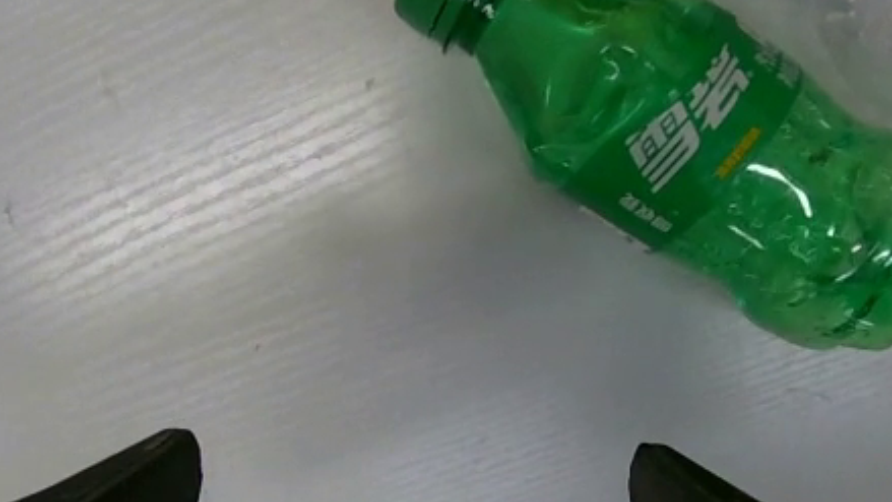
From where the picture was taken, the green bottle at column 675, row 122 is about 19.1cm away.
Taken left-right from the claw, the green bottle at column 675, row 122 is located 6.1cm to the right.
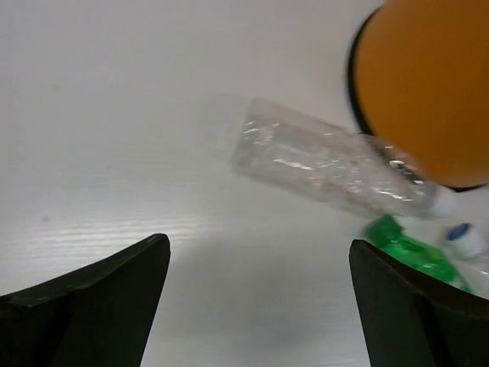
From where the picture was taken, the green bottle is about 30.5cm away.
Taken left-right from the claw, the green bottle is located 14.3cm to the right.
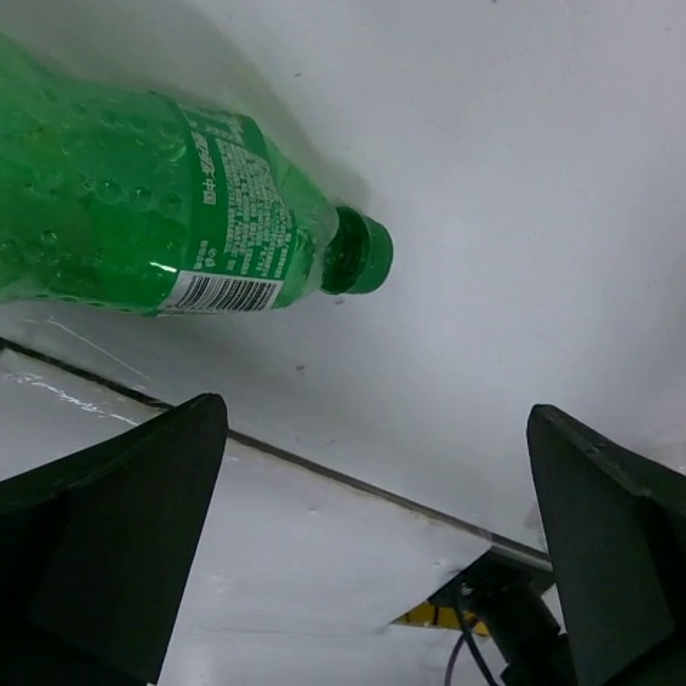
From where the picture was taken, the green bottle is about 12.2cm away.
Taken left-right from the claw, the green bottle is located 6.0cm to the left.
